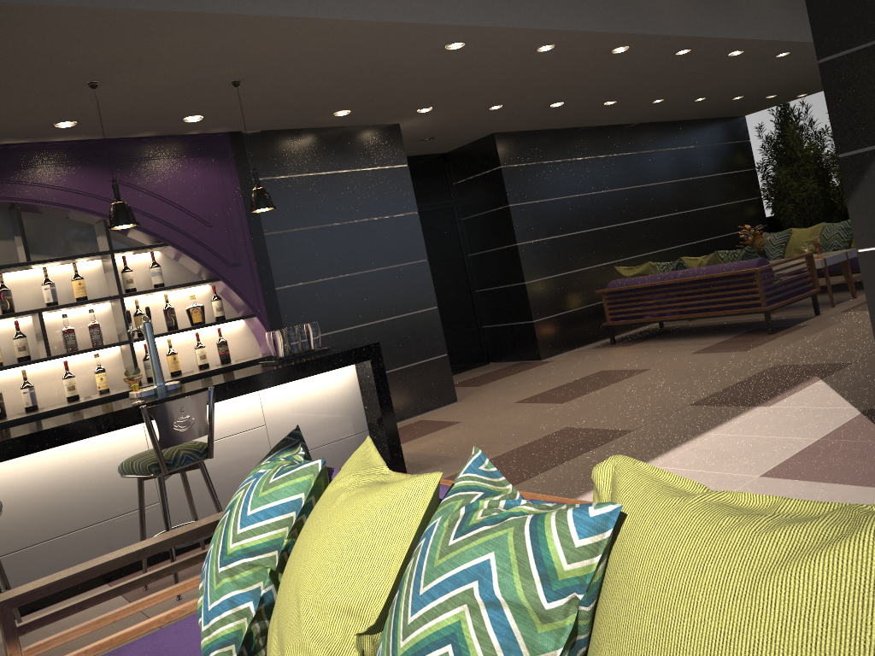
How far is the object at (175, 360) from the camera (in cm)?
586.3
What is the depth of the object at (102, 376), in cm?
560.2
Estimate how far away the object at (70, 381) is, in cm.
543.7
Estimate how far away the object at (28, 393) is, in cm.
526.6
